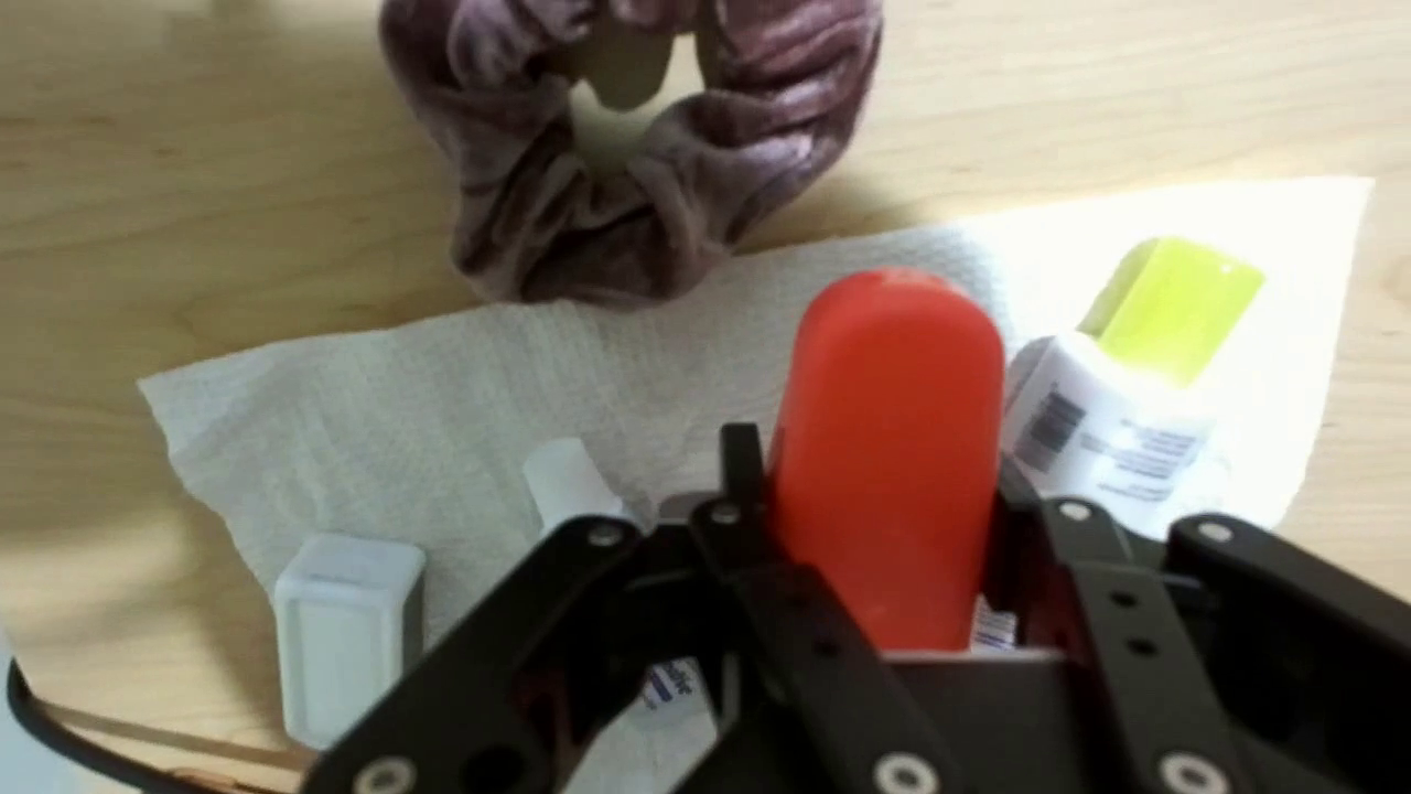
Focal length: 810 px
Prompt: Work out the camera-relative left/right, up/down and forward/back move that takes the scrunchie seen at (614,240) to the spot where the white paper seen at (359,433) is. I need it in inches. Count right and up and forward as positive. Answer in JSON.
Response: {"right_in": -2.7, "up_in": -1.6, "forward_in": 1.6}

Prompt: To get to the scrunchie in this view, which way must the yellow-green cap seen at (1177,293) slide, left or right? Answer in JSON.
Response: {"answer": "left"}

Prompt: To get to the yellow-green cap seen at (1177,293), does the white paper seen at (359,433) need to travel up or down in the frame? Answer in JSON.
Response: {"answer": "up"}

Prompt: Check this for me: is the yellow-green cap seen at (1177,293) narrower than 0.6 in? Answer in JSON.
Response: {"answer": false}

